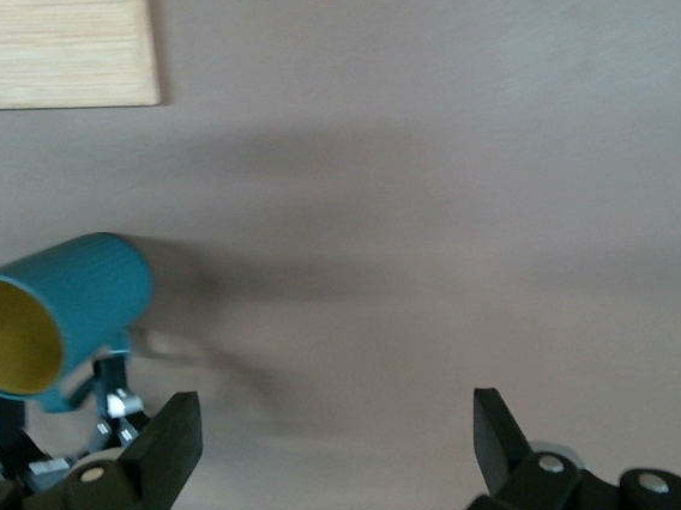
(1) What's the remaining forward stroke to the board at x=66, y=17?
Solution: Around 6.5 in to go.
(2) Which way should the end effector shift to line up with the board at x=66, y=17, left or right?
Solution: It's left for the board at x=66, y=17.
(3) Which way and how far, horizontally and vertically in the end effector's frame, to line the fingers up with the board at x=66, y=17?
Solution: The gripper should go 7.4 in left and 7.2 in up.
